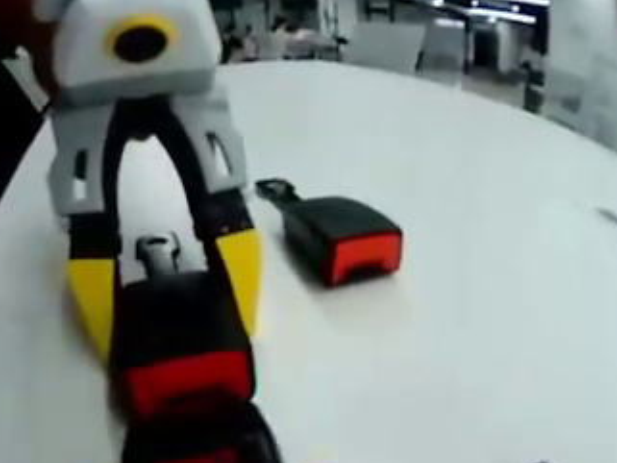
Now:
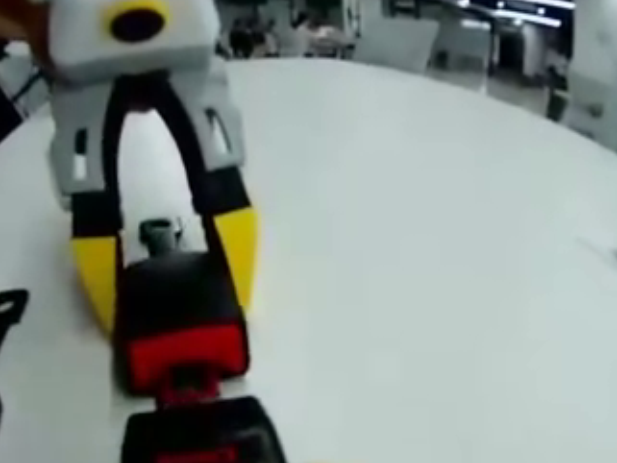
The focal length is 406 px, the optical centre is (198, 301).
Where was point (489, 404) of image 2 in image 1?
[540, 286]
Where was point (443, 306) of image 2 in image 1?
[492, 235]
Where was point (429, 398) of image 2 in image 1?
[505, 282]
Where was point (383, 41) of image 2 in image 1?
[371, 43]
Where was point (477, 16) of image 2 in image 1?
[451, 15]
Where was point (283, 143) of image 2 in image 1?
[325, 131]
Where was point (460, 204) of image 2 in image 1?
[479, 176]
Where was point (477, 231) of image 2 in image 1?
[497, 193]
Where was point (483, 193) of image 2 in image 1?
[493, 168]
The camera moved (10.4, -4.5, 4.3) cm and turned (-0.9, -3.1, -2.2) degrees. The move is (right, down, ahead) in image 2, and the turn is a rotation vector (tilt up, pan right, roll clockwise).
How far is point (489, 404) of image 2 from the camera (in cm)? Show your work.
Same point in image 1: (540, 286)
Lens distortion: too large to triangulate
Estimated depth ≈ 13.1 cm
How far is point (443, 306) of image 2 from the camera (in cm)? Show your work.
Same point in image 1: (492, 235)
Lens distortion: too large to triangulate
Estimated depth ≈ 18.1 cm
